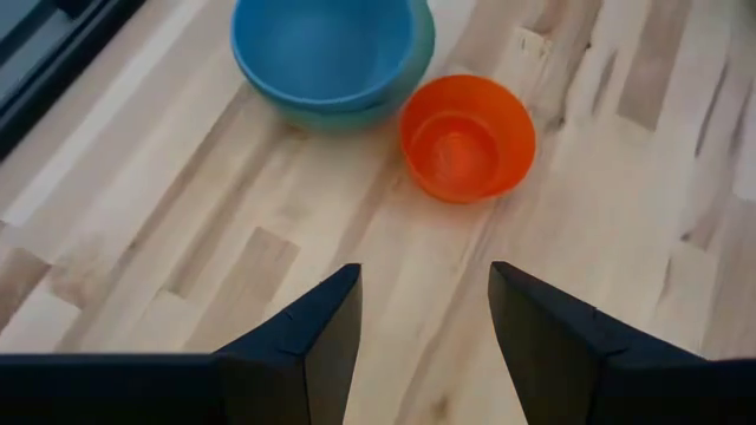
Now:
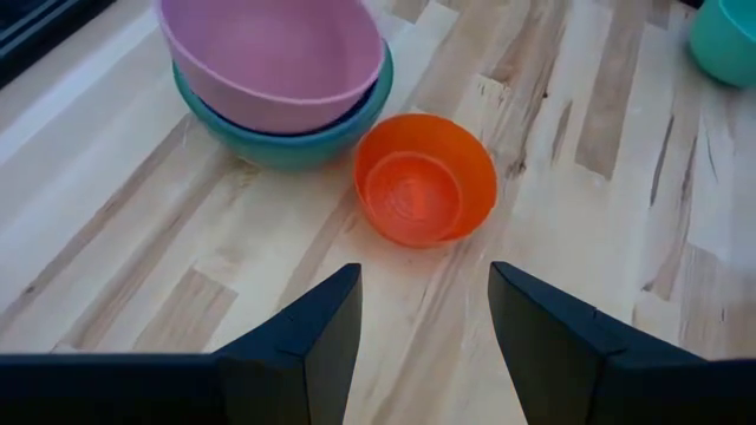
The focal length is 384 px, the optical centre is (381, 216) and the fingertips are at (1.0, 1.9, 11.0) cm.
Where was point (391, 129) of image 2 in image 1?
[433, 91]
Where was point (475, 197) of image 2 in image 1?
[514, 156]
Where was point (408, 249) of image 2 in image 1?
[450, 205]
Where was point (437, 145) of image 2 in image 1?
[477, 105]
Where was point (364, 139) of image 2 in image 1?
[407, 102]
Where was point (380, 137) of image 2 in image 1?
[423, 99]
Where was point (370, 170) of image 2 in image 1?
[414, 131]
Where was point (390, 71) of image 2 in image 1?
[431, 32]
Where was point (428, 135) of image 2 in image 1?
[468, 95]
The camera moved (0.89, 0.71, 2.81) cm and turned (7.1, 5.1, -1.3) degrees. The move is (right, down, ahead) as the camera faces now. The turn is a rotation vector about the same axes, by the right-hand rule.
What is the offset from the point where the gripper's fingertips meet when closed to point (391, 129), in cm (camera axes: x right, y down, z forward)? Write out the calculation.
In image 1: (433, 91)
Lens distortion: small
Without the rotation = (433, 91) rotated by (-7.1, -5.1, 1.3) degrees = (400, 143)
Disparity in y = 143 - 129 = 14 px
Pixels from centre = 143 - 216 = -73 px
Depth = (focal length * move down - pixels from centre * move ahead) / disparity = (384 * 0.71 - (-73) * 2.81) / 14 = (272.64 - (-205.13)) / 14 = 477.77 / 14 = 34.1 cm
Right of the camera = (x - centre x) * depth / focal length = (391 - 381) * 34.1 / 384 = 0.9 cm
Down from the camera = (y - centre y) * depth / focal length = (129 - 216) * 34.1 / 384 = -7.7 cm
From the fingertips = (right, down, depth) - fingertips = (0.9, -7.7, 34.1) - (1.0, 1.9, 11.0) = (-0.1, -9.6, 23.1) cm
Between the fingers? no
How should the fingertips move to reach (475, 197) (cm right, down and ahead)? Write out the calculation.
In image 1: (514, 156)
Lens distortion: small, but there's too little parallax to triangulate reliably
Estimated depth ~ 33.7 cm
Right of the camera = (x - centre x) * depth / focal length = (475 - 381) * 33.7 / 384 = 8.2 cm
Down from the camera = (y - centre y) * depth / focal length = (197 - 216) * 33.7 / 384 = -1.7 cm
From the fingertips = (right, down, depth) - fingertips = (8.2, -1.7, 33.7) - (1.0, 1.9, 11.0) = (7.2, -3.6, 22.7) cm
Between the fingers? no
